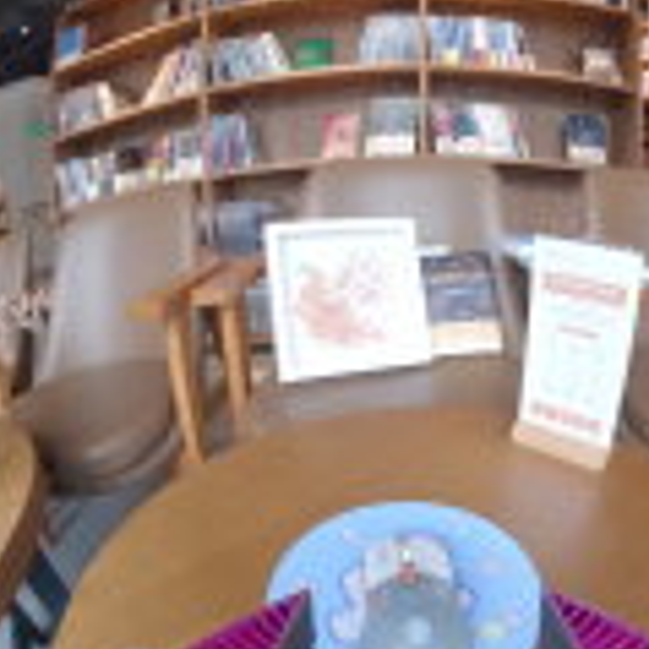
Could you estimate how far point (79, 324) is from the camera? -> 111.3 cm
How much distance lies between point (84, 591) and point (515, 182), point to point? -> 209.9 cm
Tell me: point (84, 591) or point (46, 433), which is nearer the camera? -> Point (84, 591)
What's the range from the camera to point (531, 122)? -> 182.8 cm
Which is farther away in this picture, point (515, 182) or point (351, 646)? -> Point (515, 182)
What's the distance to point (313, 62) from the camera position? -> 182.7 cm
